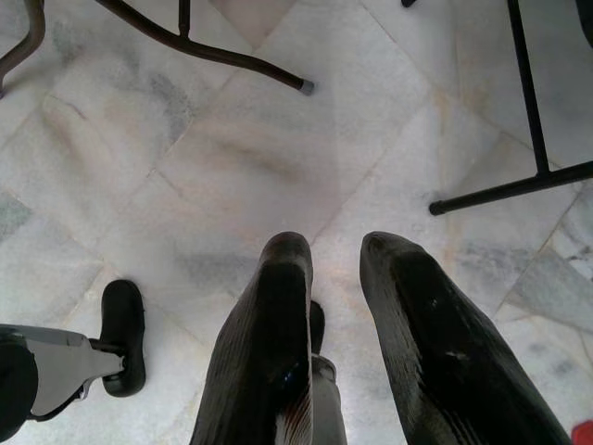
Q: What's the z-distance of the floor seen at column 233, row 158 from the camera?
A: 69.9 centimeters.
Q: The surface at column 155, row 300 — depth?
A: 67.1 centimeters.
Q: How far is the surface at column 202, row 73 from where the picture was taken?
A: 72.6 centimeters.
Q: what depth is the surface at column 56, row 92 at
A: 73.9 centimeters.
